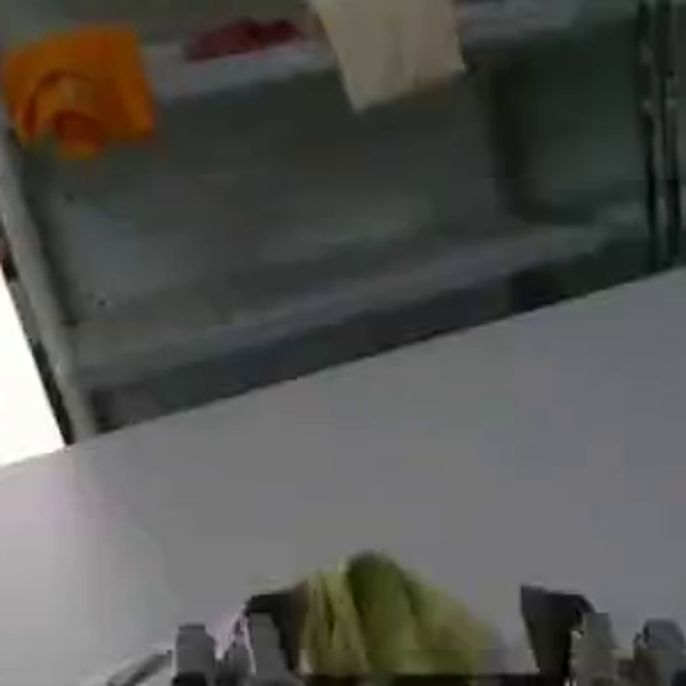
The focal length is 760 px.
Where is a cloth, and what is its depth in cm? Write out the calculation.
Location: (72, 78)
Edge pixels: (9, 116), (145, 71)
Size in the image = sqrt((145 - 9)^2 + (116 - 71)^2) = 143 px
Physical size: about 18.6 cm
Distance = focal length * physical size / size in the image = 760 * 18.6 / 143 = 98.9 cm
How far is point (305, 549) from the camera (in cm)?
37.5
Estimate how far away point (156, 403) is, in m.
1.475
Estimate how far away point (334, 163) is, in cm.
147.8
